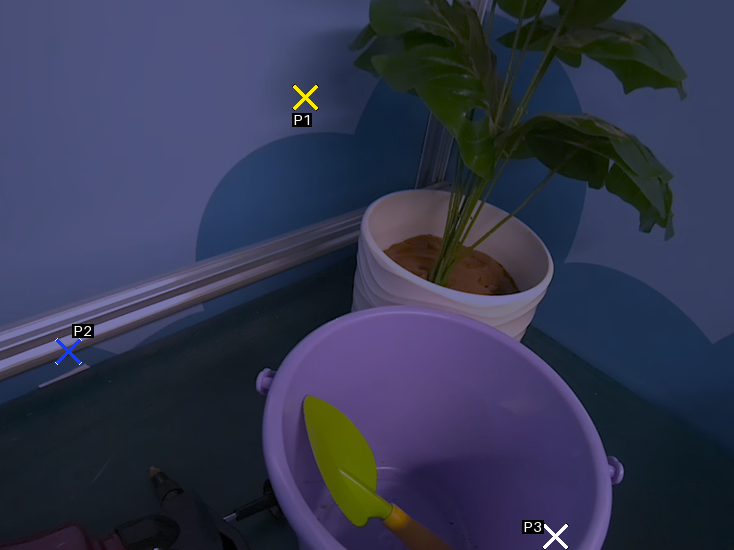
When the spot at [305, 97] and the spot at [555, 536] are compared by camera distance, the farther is the spot at [305, 97].
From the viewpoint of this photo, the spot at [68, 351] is 397 mm away.
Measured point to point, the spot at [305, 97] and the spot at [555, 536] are 472 mm apart.
